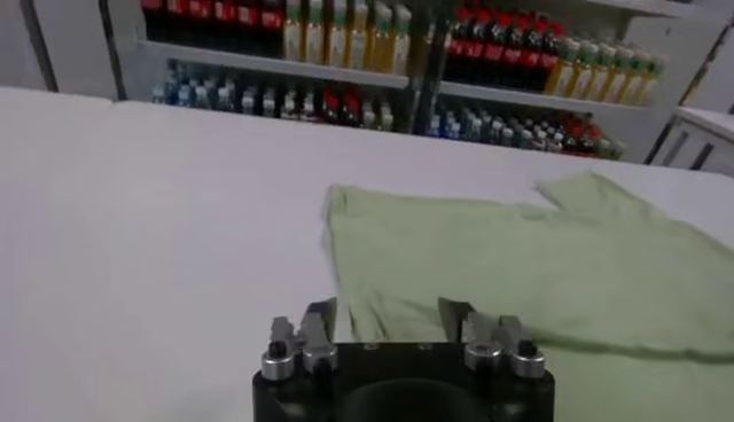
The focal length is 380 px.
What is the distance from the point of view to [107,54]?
1733mm

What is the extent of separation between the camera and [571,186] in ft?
2.034

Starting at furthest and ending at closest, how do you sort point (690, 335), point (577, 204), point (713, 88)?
point (713, 88) → point (577, 204) → point (690, 335)

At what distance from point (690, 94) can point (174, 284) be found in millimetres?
1727

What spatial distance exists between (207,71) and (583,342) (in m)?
1.501

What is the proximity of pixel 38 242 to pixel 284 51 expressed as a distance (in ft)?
3.487

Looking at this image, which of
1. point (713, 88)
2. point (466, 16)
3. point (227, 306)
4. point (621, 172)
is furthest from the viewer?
point (713, 88)

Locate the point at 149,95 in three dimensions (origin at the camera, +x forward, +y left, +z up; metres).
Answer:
(1.313, 0.761, 0.424)

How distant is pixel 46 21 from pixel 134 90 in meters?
0.874

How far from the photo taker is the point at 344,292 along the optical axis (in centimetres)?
36.0

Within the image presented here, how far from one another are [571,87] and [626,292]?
1216 millimetres

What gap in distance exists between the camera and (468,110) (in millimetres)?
1510

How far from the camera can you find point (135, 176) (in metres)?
0.453

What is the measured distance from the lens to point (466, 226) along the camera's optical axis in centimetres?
48.3

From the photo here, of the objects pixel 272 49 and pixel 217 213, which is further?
pixel 272 49

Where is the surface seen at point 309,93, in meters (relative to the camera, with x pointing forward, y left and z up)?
(1.451, 0.223, 0.475)

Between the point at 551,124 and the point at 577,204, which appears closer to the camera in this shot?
the point at 577,204

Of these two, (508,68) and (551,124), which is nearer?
(508,68)

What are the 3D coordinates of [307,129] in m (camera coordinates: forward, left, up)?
(0.636, 0.100, 0.148)

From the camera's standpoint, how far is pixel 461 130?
4.871 ft

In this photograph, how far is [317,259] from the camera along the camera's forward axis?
1.278 feet

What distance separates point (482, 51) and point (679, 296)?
1.101 metres

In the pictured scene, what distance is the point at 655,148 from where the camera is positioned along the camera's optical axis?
4.749 ft
